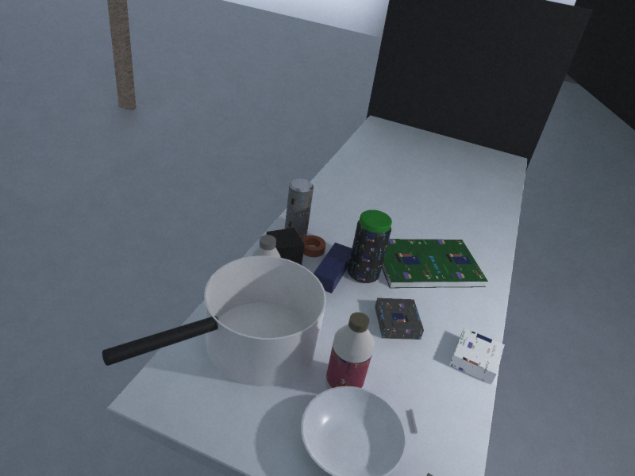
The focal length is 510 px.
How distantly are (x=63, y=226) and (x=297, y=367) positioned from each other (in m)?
1.58

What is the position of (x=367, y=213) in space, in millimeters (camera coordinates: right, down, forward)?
(99, -48, 1020)

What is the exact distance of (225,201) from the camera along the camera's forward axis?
7.684 ft

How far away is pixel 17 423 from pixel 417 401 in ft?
3.66

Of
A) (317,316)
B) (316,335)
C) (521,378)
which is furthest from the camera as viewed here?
(521,378)

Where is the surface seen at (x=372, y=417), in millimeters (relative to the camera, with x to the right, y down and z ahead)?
(86, 280, 798)

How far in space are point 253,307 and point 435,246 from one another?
463mm

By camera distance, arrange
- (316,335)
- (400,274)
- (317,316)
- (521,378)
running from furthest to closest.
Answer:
(521,378) > (400,274) > (317,316) > (316,335)

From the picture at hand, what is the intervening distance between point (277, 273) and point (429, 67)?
1039 millimetres

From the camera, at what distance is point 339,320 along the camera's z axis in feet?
3.21

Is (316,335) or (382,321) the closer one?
(316,335)

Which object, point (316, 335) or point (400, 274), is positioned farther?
point (400, 274)

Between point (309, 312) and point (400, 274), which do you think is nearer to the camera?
point (309, 312)

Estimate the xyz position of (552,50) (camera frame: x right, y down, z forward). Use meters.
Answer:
(0.688, -0.550, 1.501)

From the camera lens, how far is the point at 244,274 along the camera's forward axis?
930 millimetres

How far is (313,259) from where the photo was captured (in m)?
1.12

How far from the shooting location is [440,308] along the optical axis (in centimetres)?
104.2

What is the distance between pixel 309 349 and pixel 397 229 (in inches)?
19.81

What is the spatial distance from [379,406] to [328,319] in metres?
0.22

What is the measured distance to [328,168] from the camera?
145.9 centimetres

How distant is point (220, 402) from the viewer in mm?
800

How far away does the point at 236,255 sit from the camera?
2045mm

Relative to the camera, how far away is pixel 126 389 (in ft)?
2.62
